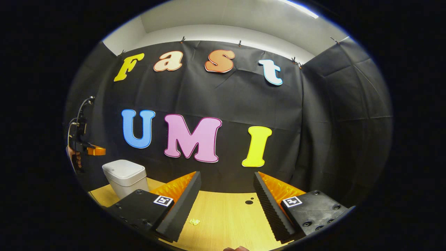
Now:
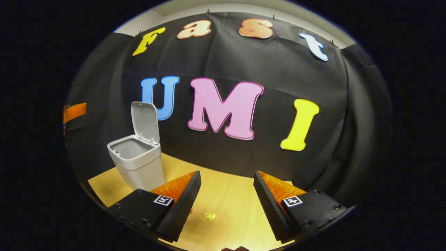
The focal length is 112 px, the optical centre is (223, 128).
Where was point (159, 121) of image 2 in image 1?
[140, 149]
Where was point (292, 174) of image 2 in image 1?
hidden
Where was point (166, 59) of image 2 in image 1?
[145, 95]
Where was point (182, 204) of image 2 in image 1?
on the gripper
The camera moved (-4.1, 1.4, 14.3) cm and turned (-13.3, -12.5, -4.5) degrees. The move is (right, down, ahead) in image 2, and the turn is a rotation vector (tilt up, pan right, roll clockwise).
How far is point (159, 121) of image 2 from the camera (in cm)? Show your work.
Same point in image 1: (140, 149)
Lens distortion: too large to triangulate
Estimated depth ≈ 57.4 cm
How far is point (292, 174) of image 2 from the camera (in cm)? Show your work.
Same point in image 1: hidden, so can't triangulate
Estimated depth ≈ 53.9 cm
